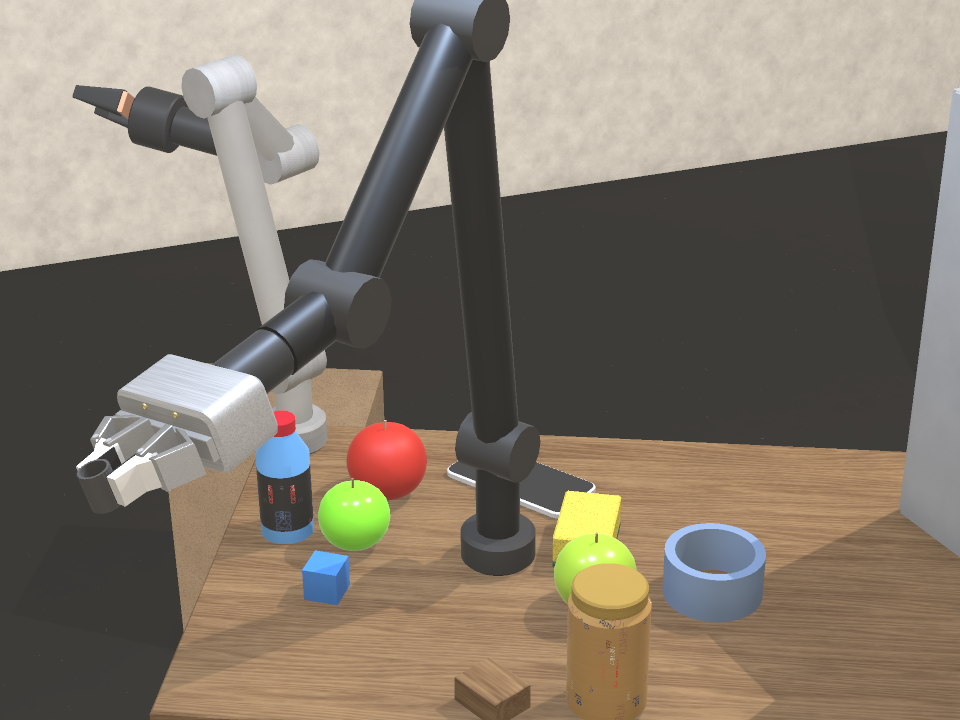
How far is the bottle located at <285, 484> from where the picture was taken? (in m)
Answer:
1.71 meters
Which is the more faraway one, the point at <697, 554> or the point at <98, 386>?
Answer:
The point at <98, 386>
Depth check: is the block located at <326, 577> in front of the point at <310, 283> from the camera's point of view? Return a boolean.
Answer:
False
What's the depth to the point at <914, 496>? (in m)
Answer:
1.76 meters
quick q: the point at <554, 447> under 3.1 meters from the cam? Return a boolean.
Answer:
True
Say which is more distant from the camera: the point at <392, 135> or the point at <19, 619>.
Answer:
The point at <19, 619>
What is the Euclidean distance between the block located at <326, 577> and the point at <392, 135>? (in m)
Answer:
0.48 meters
Could you work out the distance between the bottle located at <285, 484> and the point at <310, 283>? (in m)
Answer:
0.44 meters
